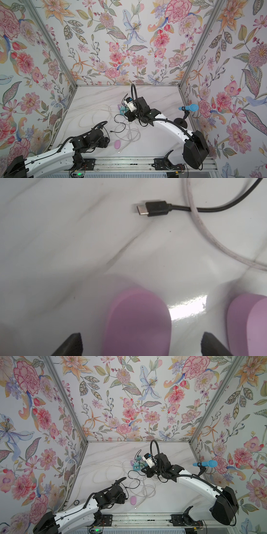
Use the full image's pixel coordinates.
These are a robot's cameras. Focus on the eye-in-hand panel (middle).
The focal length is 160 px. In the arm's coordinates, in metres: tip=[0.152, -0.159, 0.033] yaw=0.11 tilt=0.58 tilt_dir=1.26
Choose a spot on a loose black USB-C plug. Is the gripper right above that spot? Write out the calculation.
Loose black USB-C plug: at (150, 208)
Going straight down, the gripper lands at: (142, 343)
Error right in the image ≈ 0.011 m
Error up in the image ≈ 0.080 m
Image right, in the arm's axes = (cos(yaw), sin(yaw)) = (cos(0.11), sin(0.11)) = (0.994, 0.110)
Image up, in the arm's axes = (-sin(yaw), cos(yaw)) = (-0.110, 0.994)
Move = error right * image right + error up * image up = 0.011 * (0.994, 0.110) + 0.080 * (-0.110, 0.994) = (0.002, 0.081) m
Target = tip + move = (0.152, -0.159) + (0.002, 0.081) = (0.154, -0.078) m
Length of the move = sqrt(0.002^2 + 0.081^2) = 0.081 m
Lined up (within 0.02 m)? 0.081 >= 0.02, so no
